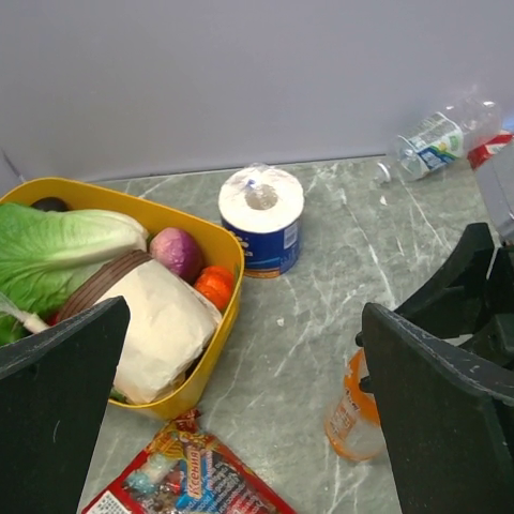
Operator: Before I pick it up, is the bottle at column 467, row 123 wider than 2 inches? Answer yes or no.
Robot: Yes
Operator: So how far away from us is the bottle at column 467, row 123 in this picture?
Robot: Roughly 23.5 inches from the viewpoint.
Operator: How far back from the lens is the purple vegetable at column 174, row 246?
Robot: The purple vegetable at column 174, row 246 sits about 17.9 inches away.
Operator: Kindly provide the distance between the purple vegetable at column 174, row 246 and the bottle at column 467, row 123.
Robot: About 17.9 inches apart.
